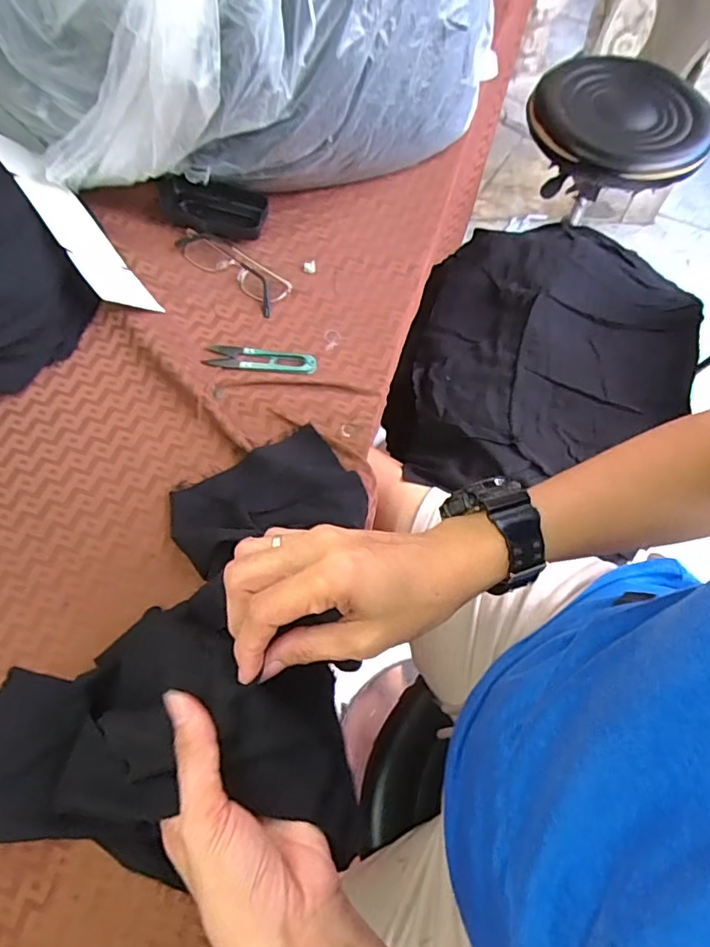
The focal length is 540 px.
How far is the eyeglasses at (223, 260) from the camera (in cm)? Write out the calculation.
Edge pixels: (185, 231), (281, 302)
Actual span ≈ 11.8 cm
Span in the image = √((281 − 185)² + (302 − 231)²) = 119 px
Distance = focal length × actual span ÷ span in the image = 540 × 11.8 ÷ 119 = 53.5 cm
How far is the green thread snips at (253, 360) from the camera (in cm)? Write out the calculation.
Edge pixels: (203, 360), (315, 371)
Actual span ≈ 10.4 cm
Span in the image = √((315 − 203)² + (371 − 360)²) = 113 px
Distance = focal length × actual span ÷ span in the image = 540 × 10.4 ÷ 113 = 49.7 cm
